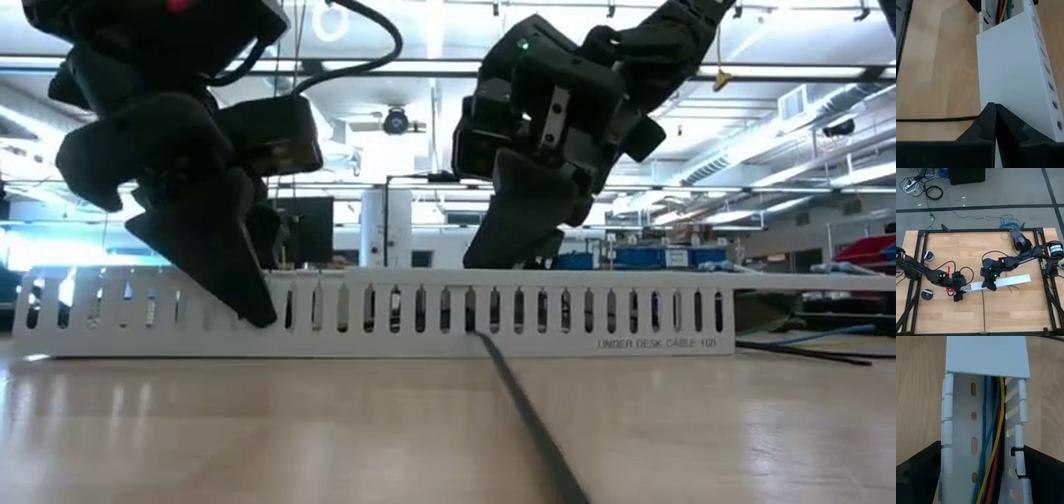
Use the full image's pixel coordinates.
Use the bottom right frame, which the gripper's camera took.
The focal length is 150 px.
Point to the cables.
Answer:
(993, 436)

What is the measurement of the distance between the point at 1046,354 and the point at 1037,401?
0.205 ft

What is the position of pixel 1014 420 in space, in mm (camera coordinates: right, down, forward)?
(22, 0, 99)

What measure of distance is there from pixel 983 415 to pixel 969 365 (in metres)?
0.042

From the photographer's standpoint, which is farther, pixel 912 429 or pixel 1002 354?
pixel 912 429

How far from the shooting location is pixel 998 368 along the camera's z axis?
0.308ft

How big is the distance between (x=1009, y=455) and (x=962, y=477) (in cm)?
3.8

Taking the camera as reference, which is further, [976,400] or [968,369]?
[976,400]

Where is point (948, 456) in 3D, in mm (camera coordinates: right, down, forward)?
(-17, 20, 80)

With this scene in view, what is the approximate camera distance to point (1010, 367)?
0.313ft

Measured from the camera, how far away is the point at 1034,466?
0.265ft

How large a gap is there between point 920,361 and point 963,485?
118mm

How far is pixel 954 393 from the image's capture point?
0.120 meters

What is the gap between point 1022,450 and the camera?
0.307ft

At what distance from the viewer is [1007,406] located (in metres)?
0.109

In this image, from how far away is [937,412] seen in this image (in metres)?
0.132

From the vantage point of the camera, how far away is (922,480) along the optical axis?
65 mm

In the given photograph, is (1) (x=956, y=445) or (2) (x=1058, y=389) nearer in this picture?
(1) (x=956, y=445)
